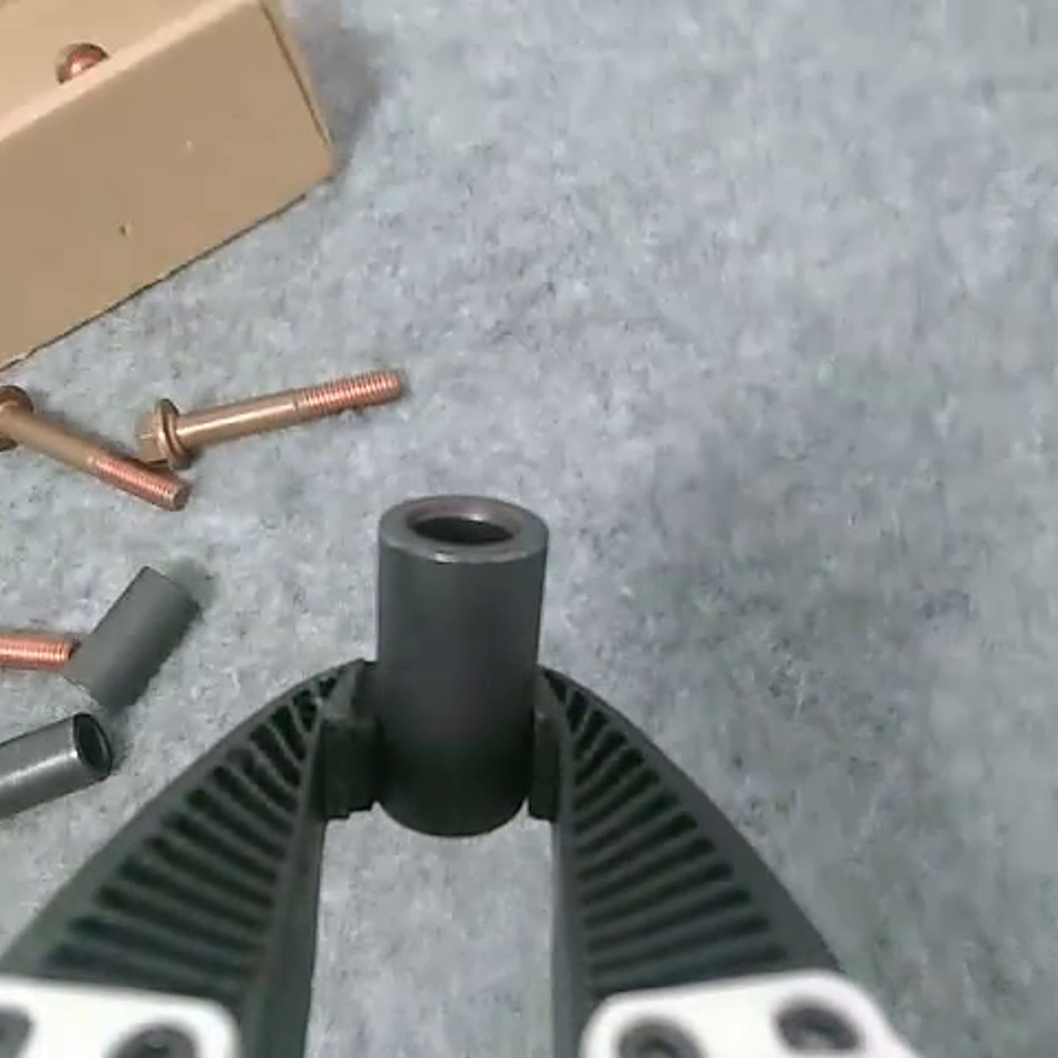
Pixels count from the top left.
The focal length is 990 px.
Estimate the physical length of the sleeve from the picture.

about 1.7 inches

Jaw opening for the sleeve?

about 0.8 inches

